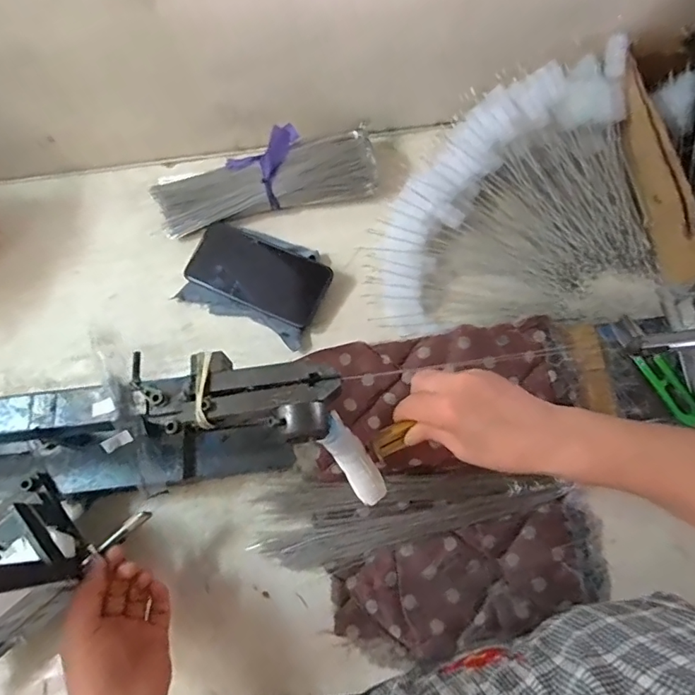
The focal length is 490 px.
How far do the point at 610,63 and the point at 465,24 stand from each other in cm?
16.3

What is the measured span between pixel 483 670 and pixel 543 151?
0.50 metres

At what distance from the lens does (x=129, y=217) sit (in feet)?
2.00

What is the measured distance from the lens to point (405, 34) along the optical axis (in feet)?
1.80

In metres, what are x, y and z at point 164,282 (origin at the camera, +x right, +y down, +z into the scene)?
(-0.218, -0.077, 0.580)

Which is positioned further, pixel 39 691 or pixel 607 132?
pixel 607 132

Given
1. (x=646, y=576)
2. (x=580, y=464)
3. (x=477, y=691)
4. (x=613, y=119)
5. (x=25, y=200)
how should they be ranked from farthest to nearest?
(x=25, y=200) → (x=613, y=119) → (x=646, y=576) → (x=580, y=464) → (x=477, y=691)

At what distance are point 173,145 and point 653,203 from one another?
55.9cm

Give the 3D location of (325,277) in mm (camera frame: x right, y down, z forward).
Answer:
(-24, -79, 553)

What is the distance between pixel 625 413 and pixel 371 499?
249 mm

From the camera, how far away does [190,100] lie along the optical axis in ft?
1.80

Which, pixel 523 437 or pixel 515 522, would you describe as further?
pixel 515 522

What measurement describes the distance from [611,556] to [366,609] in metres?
0.23

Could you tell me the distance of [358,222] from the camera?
562 millimetres

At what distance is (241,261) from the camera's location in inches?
22.09

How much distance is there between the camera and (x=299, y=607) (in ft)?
1.48

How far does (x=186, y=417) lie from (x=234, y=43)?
0.39 m

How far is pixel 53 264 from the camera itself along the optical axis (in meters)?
0.59

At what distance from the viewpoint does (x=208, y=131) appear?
58.8 centimetres

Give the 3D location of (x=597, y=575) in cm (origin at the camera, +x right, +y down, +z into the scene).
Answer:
(22.4, 20.5, 43.6)

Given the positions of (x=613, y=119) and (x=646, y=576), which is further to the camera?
(x=613, y=119)

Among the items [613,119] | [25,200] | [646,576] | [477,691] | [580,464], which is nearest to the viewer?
[477,691]

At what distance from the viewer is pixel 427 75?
58.3 centimetres
